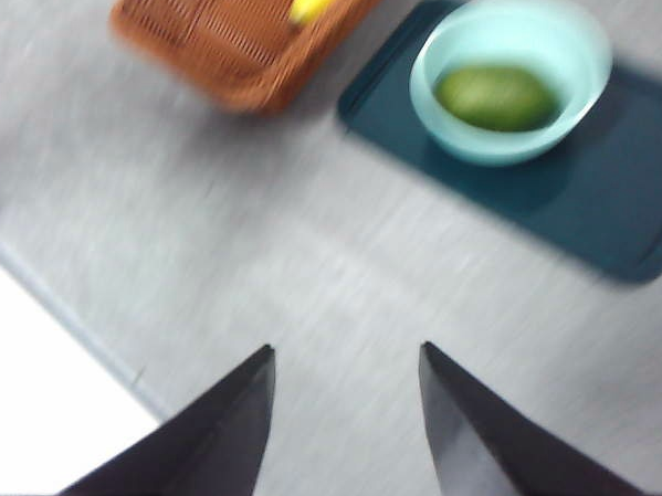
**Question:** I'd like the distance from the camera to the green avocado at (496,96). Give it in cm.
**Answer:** About 33.0 centimetres.

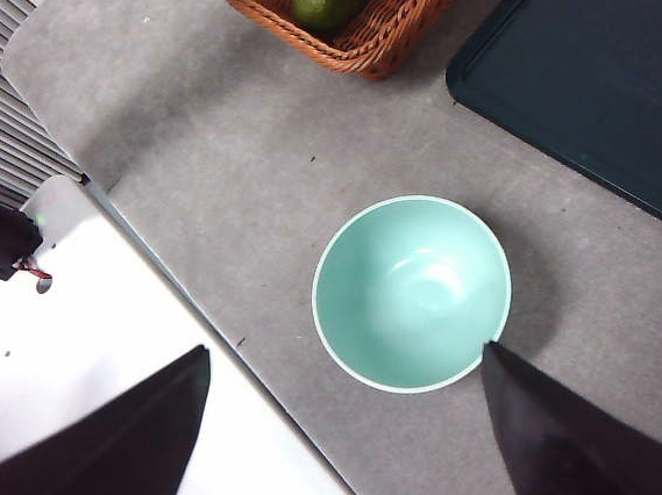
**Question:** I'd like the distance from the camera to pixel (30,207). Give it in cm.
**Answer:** About 55.2 centimetres.

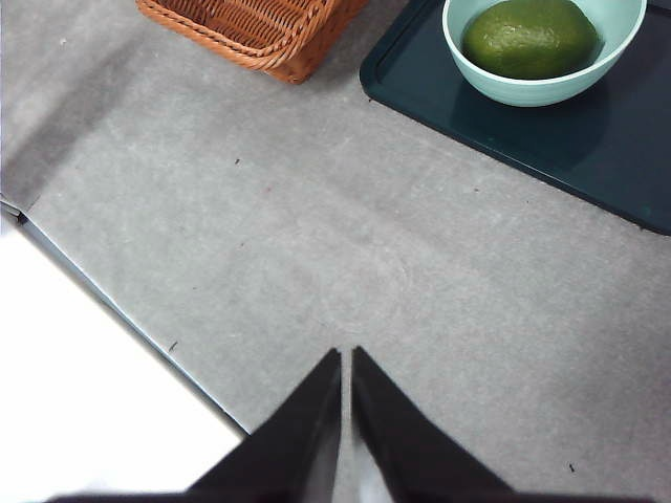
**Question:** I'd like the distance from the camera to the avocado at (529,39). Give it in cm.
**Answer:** About 30.3 centimetres.

